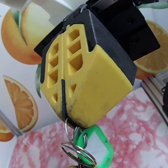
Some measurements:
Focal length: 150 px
(1) How far do I need to slide sideways to line up with the green key at <99, 146>?
Solution: 16 mm right
(2) Would you say the end effector should go up or down, in its camera view, to point directly at the green key at <99, 146>?
A. down
B. up
Solution: B. up
